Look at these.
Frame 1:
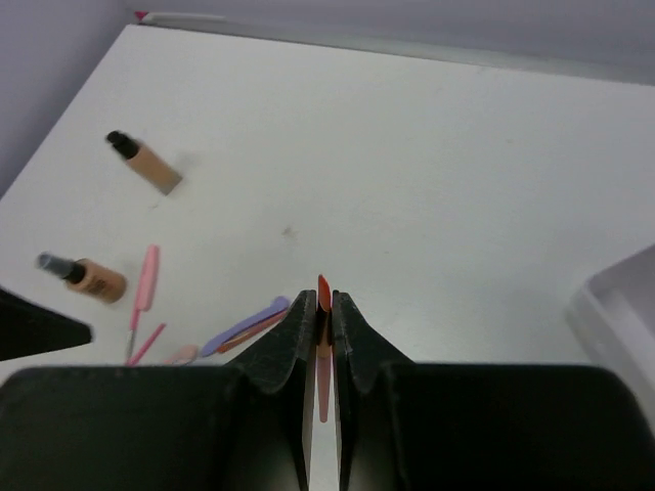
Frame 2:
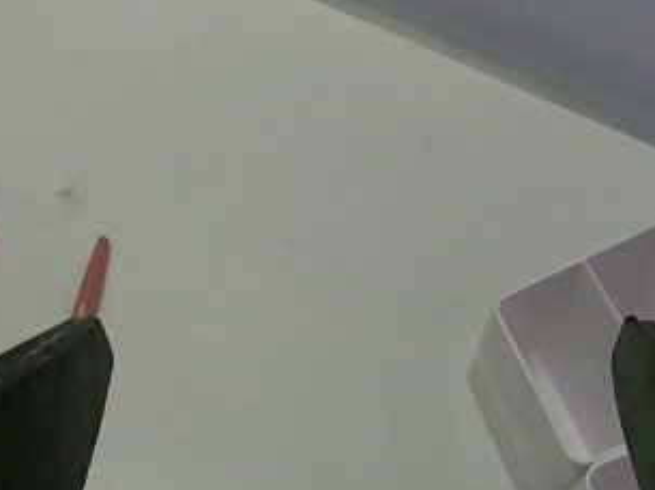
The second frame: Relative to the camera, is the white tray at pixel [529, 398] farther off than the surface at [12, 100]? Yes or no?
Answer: no
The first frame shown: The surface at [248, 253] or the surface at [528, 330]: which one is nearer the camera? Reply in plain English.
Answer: The closer one is the surface at [528, 330].
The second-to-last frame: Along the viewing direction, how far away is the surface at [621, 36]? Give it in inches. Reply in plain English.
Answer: 15.6 inches or so.
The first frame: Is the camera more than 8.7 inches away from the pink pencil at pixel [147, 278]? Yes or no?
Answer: yes
